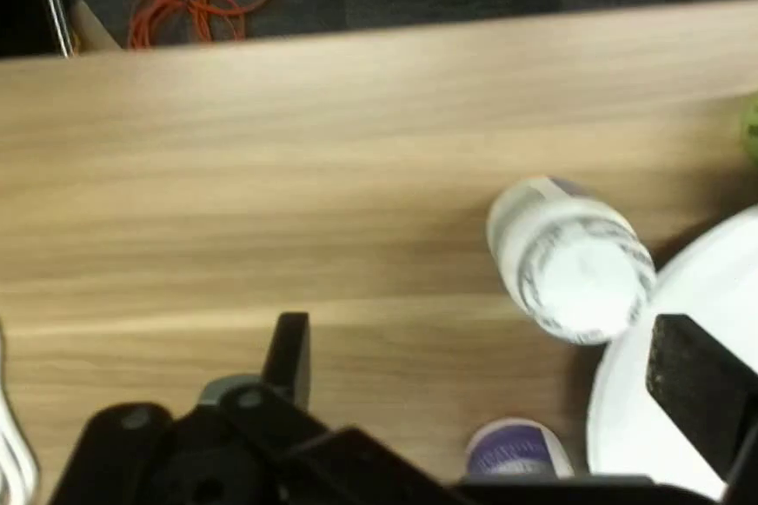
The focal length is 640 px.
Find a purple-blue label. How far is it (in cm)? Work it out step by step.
Pixel: (511, 450)
Edges: (471, 449), (549, 450)
Apparent span = √((549 - 471)² + (450 - 449)²) = 78 px
Real span ≈ 3.5 cm
Depth = focal length · real span / apparent span = 640 · 3.5 / 78 = 28.7 cm
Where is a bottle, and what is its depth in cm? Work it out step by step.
Pixel: (573, 259)
Edges: (519, 307), (615, 210)
Apparent span = √((615 - 519)² + (307 - 210)²) = 136 px
Real span ≈ 4.3 cm
Depth = focal length · real span / apparent span = 640 · 4.3 / 136 = 20.2 cm
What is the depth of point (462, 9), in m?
1.270
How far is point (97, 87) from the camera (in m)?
0.279
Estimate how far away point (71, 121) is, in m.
0.283
